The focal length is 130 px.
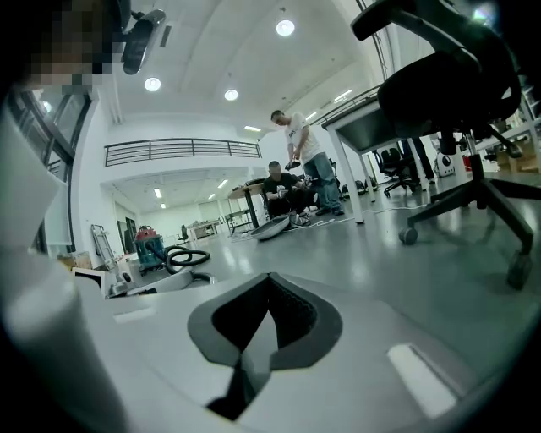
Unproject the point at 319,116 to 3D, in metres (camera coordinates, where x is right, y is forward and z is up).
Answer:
(3.035, 6.655, 6.028)

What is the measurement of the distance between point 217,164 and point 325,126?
4412 mm

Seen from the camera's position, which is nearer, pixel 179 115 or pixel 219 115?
pixel 179 115

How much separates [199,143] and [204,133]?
2.746 feet

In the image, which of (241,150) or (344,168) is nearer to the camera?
(344,168)

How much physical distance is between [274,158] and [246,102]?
336.8cm

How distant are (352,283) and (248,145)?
639.9 centimetres

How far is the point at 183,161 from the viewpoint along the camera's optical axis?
359.5 cm

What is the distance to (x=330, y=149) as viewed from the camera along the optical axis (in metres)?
3.456

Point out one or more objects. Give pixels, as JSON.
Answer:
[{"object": "office chair", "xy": [453, 93]}]

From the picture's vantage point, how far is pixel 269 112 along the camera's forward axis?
6.078 meters

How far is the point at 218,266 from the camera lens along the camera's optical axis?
80.6cm

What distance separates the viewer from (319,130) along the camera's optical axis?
3544mm

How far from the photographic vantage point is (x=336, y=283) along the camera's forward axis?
323mm

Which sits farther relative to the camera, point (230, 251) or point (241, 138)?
point (241, 138)

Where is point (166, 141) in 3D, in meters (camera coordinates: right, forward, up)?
(-3.617, 3.338, 2.430)

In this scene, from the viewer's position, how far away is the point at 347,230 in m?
0.744

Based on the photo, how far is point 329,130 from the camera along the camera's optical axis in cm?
76.4
